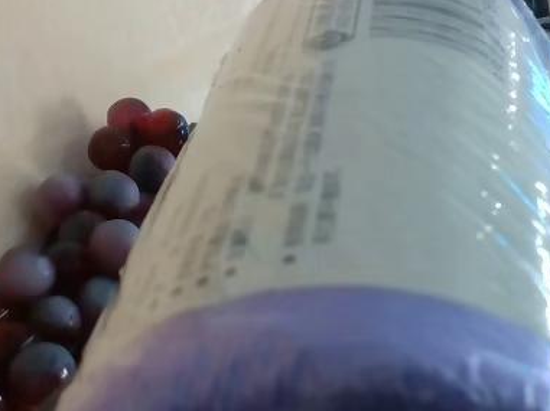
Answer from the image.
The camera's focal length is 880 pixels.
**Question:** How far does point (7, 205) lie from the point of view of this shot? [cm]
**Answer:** 31.9 cm.

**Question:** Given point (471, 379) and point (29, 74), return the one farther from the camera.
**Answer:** Point (29, 74).

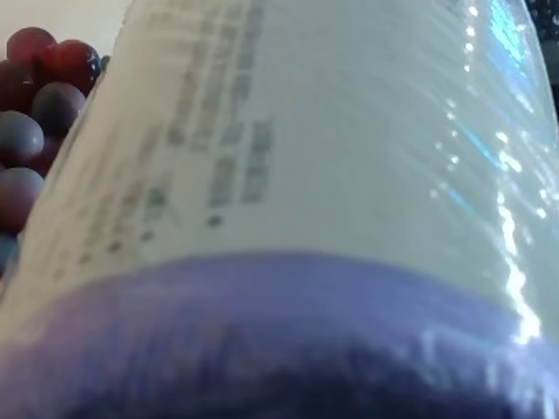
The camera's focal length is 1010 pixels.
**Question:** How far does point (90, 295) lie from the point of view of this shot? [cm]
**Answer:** 7.2 cm.

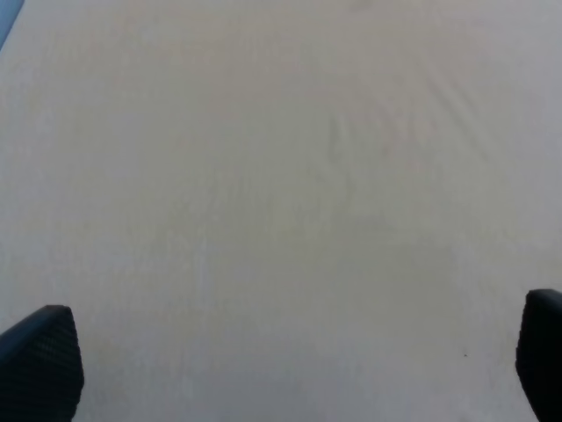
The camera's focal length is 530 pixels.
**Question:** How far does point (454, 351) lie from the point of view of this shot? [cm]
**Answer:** 36.9 cm.

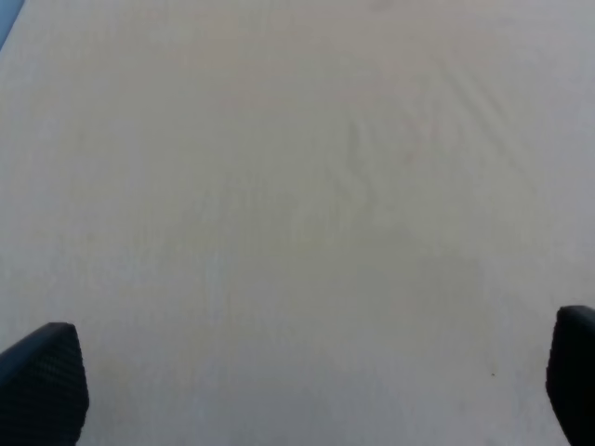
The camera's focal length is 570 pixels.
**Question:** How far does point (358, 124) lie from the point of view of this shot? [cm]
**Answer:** 47.7 cm.

